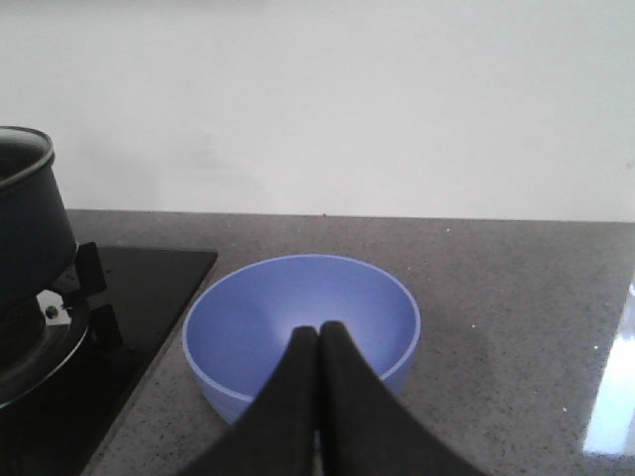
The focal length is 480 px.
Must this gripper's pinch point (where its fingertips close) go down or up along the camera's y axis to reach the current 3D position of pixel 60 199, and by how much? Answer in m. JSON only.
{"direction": "up", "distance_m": 0.053}

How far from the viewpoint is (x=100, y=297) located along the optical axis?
460 millimetres

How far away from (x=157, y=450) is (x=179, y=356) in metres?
0.087

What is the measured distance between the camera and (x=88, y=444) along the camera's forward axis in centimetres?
31.6

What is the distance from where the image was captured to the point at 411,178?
0.566 metres

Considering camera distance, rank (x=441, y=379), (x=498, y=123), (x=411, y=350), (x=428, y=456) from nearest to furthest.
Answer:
1. (x=428, y=456)
2. (x=411, y=350)
3. (x=441, y=379)
4. (x=498, y=123)

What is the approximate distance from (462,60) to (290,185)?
0.779 feet

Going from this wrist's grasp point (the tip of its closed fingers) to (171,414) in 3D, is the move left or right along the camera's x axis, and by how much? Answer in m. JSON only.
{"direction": "left", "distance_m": 0.105}

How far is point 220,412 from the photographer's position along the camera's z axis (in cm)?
28.0

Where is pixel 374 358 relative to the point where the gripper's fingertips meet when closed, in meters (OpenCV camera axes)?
(0.035, 0.057, 0.212)

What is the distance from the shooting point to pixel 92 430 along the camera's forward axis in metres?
0.326

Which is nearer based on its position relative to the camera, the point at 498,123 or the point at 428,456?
the point at 428,456

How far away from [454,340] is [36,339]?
1.094 feet

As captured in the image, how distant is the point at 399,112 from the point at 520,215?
18.8 cm

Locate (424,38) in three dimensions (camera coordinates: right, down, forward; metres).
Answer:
(0.104, -0.191, 0.491)

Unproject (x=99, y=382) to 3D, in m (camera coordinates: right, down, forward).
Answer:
(-0.164, 0.115, 0.364)

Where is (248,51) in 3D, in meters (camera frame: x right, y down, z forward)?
(-0.078, -0.189, 0.523)

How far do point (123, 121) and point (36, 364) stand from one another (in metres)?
0.316

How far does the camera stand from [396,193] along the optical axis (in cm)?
57.8

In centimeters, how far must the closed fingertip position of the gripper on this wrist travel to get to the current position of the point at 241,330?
24.8

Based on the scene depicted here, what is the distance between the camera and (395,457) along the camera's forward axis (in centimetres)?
6.4

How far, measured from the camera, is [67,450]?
313 mm

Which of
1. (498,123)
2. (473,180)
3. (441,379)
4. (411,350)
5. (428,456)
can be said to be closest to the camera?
(428,456)

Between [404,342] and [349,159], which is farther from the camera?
[349,159]

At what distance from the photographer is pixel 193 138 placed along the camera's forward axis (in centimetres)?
58.0

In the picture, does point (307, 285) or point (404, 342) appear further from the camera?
point (307, 285)

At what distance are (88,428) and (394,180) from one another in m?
0.391
